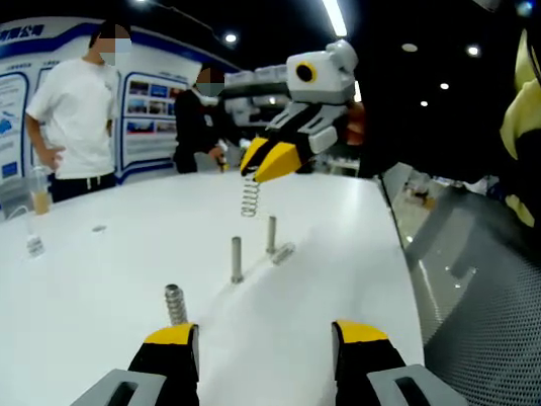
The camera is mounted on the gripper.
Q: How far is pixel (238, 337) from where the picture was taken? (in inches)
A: 6.5
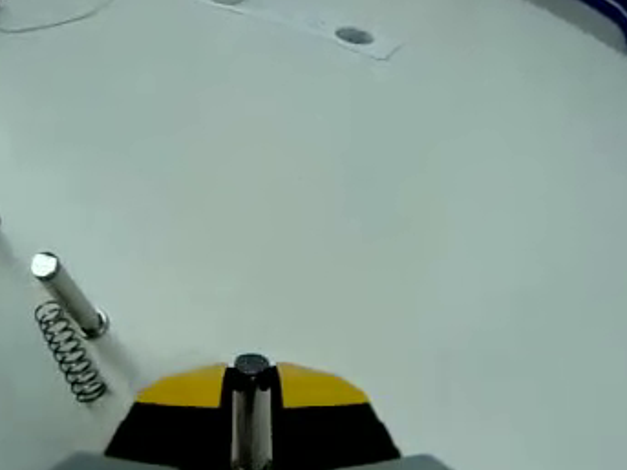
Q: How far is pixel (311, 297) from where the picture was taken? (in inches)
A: 7.5
